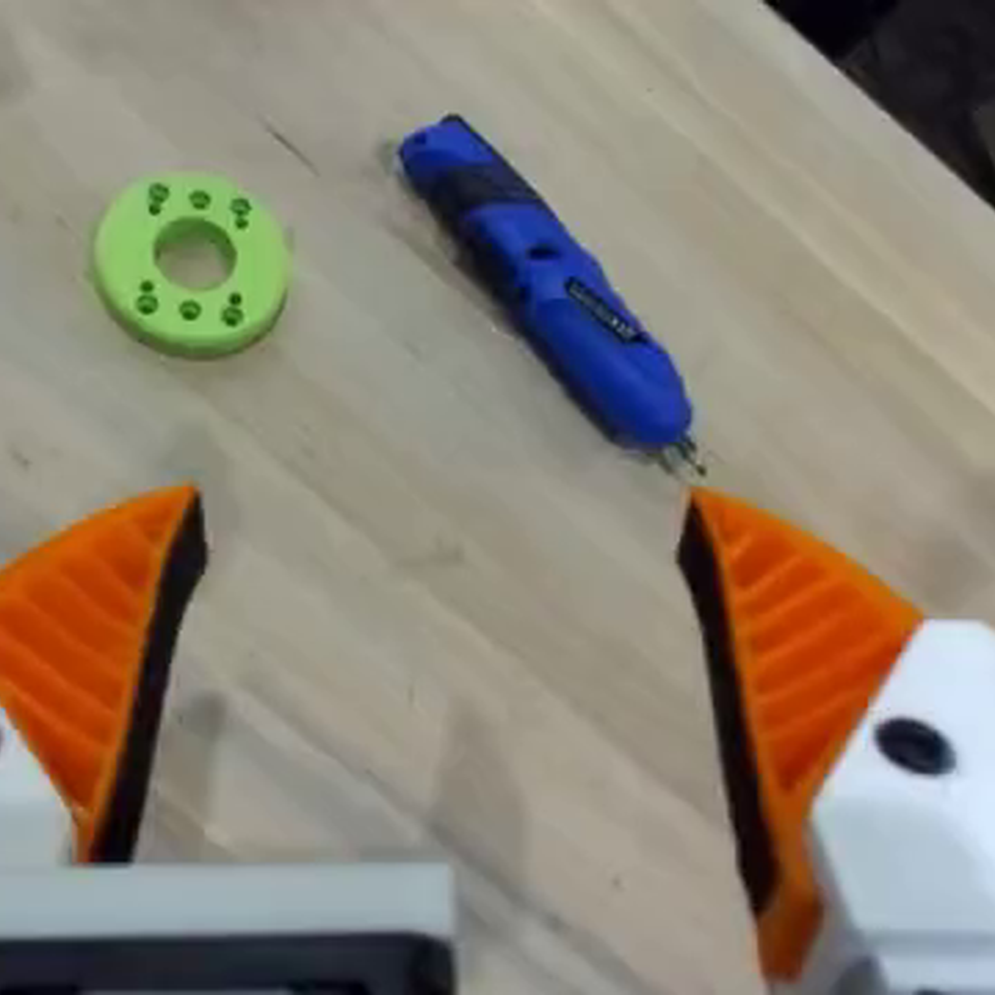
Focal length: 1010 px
From end to end, how long is the bright blue screwdriver seen at (548,283) in centimetres? Return JSON. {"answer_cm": 22.3}
Tell me the distance from the viewpoint to the lime-green round disc seen at (192,269). Use centimetres. Return JSON. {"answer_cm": 48.6}
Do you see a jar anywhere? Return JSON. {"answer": false}
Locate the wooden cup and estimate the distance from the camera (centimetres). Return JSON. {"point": null, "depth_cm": null}
